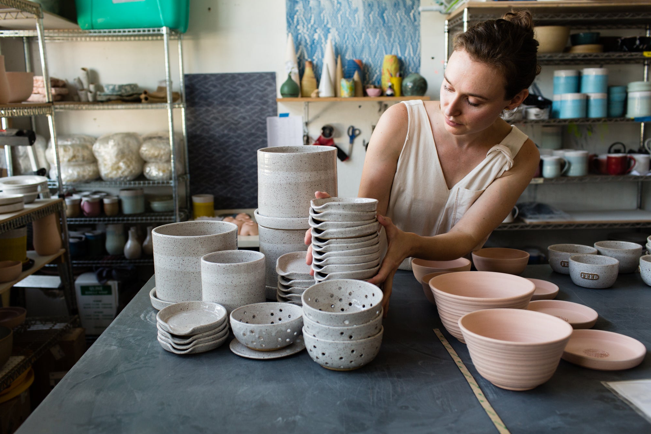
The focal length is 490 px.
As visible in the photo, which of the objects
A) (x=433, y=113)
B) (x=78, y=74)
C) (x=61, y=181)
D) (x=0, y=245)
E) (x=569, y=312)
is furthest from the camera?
(x=78, y=74)

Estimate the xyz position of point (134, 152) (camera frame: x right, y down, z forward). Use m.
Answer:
(-1.34, -0.45, 3.43)

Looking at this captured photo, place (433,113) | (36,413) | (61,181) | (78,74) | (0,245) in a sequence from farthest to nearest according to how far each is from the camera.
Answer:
(78,74)
(61,181)
(0,245)
(433,113)
(36,413)

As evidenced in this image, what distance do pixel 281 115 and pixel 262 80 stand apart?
0.95 ft

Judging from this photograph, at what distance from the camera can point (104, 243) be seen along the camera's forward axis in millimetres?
3558

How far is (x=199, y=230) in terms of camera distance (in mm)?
1576

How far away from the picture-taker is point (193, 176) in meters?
3.80

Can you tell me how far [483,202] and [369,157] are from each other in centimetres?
43

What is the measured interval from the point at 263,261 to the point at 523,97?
3.29 feet

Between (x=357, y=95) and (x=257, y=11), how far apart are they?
3.17ft

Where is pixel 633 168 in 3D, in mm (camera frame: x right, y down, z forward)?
(2183, -346, 3482)

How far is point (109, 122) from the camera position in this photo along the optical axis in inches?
146

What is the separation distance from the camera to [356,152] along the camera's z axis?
149 inches

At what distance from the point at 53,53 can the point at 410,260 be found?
3.20 m

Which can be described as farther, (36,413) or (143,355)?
(143,355)

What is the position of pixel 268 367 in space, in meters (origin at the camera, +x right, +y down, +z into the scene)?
(-0.13, 0.34, 1.12)

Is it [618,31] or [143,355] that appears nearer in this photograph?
[143,355]

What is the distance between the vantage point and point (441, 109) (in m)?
1.66

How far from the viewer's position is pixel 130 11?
3.24 metres

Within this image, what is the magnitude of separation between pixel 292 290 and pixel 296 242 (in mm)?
187

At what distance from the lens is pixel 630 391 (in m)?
1.01

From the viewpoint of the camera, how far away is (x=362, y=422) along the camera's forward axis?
92 centimetres
